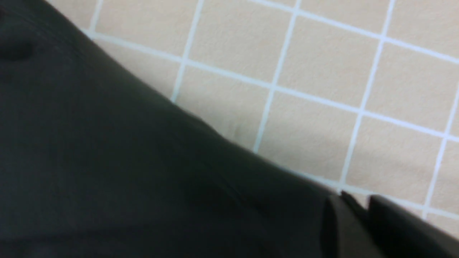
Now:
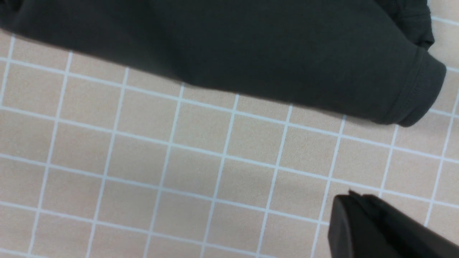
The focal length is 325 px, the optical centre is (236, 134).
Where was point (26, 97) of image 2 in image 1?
out of view
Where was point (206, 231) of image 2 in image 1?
out of view
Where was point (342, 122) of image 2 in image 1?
out of view
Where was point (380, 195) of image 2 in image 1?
out of view
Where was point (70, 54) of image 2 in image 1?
out of view
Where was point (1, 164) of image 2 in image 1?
out of view
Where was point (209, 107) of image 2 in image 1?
out of view
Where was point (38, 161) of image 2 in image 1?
out of view
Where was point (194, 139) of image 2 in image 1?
out of view
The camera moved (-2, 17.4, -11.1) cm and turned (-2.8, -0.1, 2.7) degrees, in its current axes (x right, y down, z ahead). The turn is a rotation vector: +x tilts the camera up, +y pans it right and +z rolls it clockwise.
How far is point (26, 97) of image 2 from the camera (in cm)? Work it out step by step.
Match in image 1: out of view, so can't triangulate
Estimated depth: about 26.5 cm
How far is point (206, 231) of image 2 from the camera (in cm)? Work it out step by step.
Match in image 1: out of view, so can't triangulate
Estimated depth: about 27.7 cm
